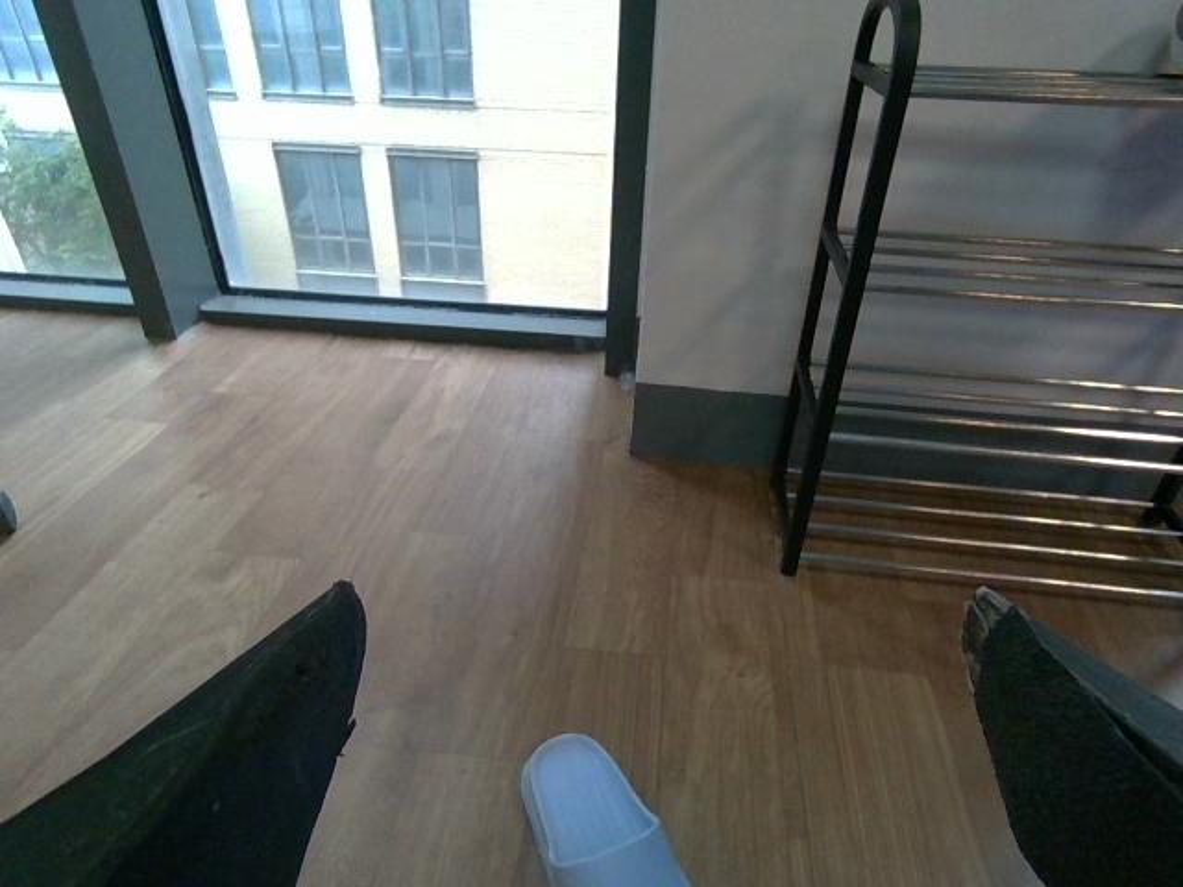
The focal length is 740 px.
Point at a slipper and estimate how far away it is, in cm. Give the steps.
Location: (597, 836)
Edges: (540, 850), (640, 802)
Size in pixels = sqrt((640 - 540)^2 + (850 - 802)^2) = 111 px
Real size: about 9.0 cm
Depth = focal length * real size / size in pixels = 740 * 9.0 / 111 = 60.0 cm
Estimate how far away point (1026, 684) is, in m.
0.083
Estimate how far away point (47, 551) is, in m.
0.895
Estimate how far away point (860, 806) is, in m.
0.618
